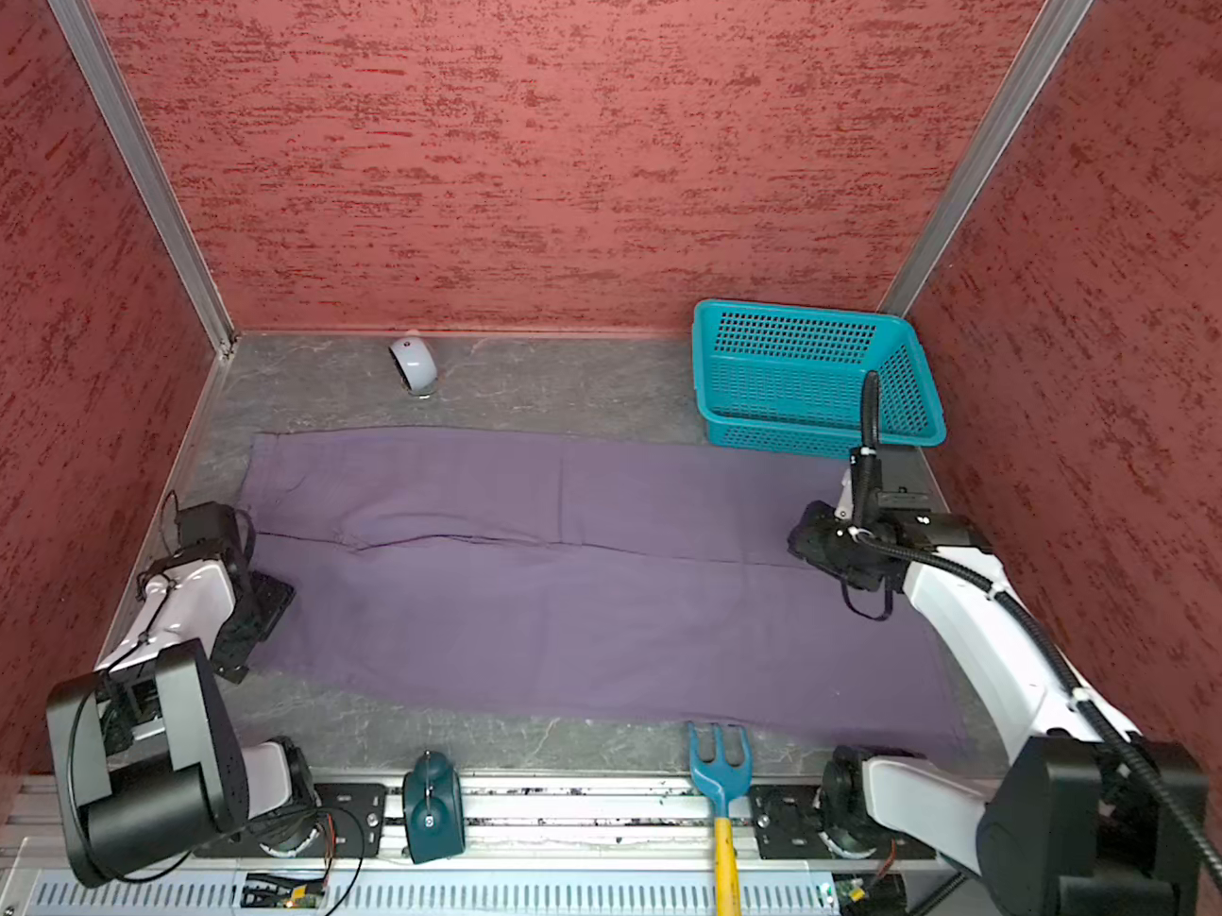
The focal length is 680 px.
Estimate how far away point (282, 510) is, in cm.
99.1
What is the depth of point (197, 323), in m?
1.209
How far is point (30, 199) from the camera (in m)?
0.784
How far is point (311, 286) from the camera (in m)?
1.193
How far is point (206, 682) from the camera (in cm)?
45.2
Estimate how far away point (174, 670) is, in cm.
44.6
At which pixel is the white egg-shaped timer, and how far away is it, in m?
(412, 356), 1.089 m
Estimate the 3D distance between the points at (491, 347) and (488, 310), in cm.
6.9
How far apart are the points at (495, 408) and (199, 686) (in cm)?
73.5
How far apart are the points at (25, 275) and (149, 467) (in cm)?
35.9
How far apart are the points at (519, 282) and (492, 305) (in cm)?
7.5
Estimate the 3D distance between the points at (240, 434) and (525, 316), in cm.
52.5
